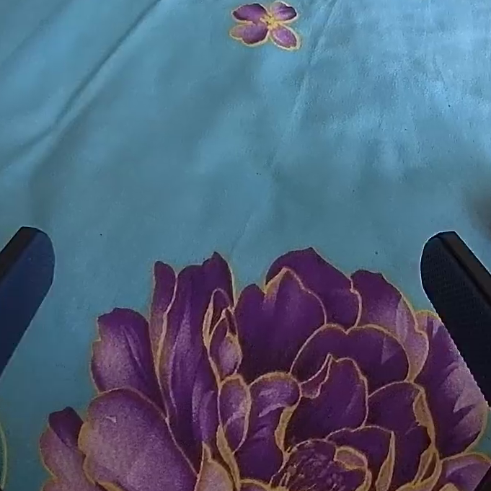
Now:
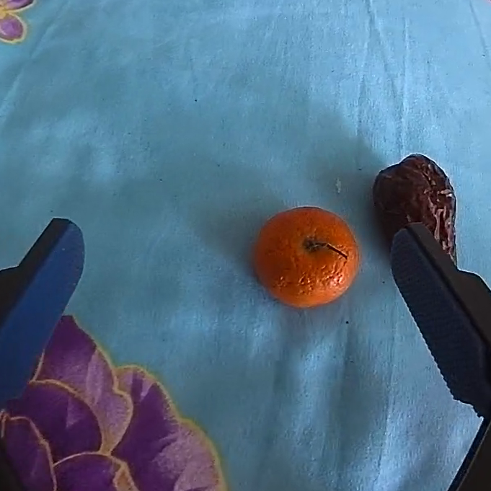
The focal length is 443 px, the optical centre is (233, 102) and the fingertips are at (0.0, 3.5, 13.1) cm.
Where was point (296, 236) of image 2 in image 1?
out of view
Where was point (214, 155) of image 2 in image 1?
[467, 149]
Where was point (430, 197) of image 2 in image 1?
out of view
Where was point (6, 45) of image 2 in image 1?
[285, 51]
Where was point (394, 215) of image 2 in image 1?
out of view
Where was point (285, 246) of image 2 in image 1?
out of view
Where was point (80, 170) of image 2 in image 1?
[370, 159]
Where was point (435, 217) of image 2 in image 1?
out of view
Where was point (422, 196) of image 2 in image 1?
out of view
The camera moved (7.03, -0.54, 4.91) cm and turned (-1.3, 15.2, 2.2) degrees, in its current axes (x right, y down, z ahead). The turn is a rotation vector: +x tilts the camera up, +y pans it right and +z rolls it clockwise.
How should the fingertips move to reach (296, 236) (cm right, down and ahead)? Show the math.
In image 1: out of view, so can't triangulate
Estimated depth ~ 14.1 cm
Right of the camera ~ 2.1 cm
Down from the camera ~ 4.5 cm
From the fingertips = (right, down, depth) - fingertips = (2.1, 4.5, 14.1) - (0.0, 3.5, 13.1) = (2.1, 1.0, 1.0) cm
Would the fingertips close on that exact spot? maybe
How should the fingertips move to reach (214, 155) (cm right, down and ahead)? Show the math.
In image 1: (467, 149)
Lens distortion: too large to triangulate
Estimated depth ~ 17.7 cm
Right of the camera = (x - centre x) * depth / focal length = (214 - 233) * 17.7 / 443 = -0.8 cm
Down from the camera = (y - centre y) * depth / focal length = (155 - 102) * 17.7 / 443 = 2.1 cm
From the fingertips = (right, down, depth) - fingertips = (-0.8, 2.1, 17.7) - (0.0, 3.5, 13.1) = (-0.8, -1.4, 4.6) cm
Would the fingertips close on that exact spot? no
